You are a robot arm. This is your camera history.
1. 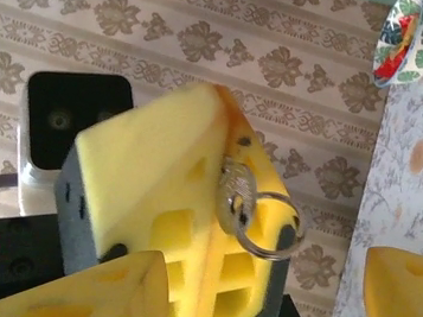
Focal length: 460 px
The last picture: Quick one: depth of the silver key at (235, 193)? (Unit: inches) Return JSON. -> {"result_in": 3.9}
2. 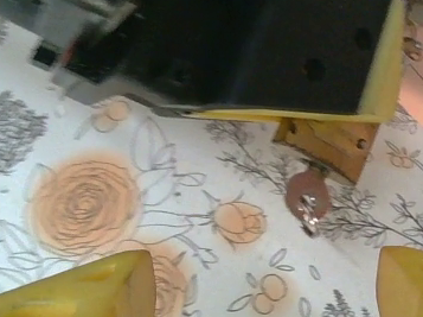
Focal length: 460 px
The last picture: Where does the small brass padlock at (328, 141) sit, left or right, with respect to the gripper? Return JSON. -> {"result": "right"}
